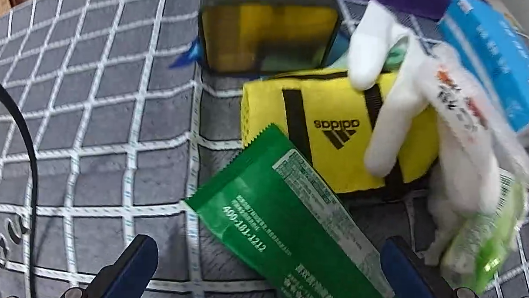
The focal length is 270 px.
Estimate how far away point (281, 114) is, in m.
0.14
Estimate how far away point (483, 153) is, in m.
0.10
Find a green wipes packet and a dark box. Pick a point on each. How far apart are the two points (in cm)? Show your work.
Green wipes packet: at (296, 247), depth: about 11.9 cm
Dark box: at (264, 2), depth: about 12.1 cm
Offset in the image plane: about 12.3 cm
Depth offset = 12.1 - 11.9 = 0.2 cm
Total distance = sqrt(offset in the image plane^2 + depth offset^2) = sqrt(12.3^2 + 0.2^2) = 12.3 cm
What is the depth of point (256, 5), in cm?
12.2
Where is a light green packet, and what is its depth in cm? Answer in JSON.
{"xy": [482, 241], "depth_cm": 9.8}
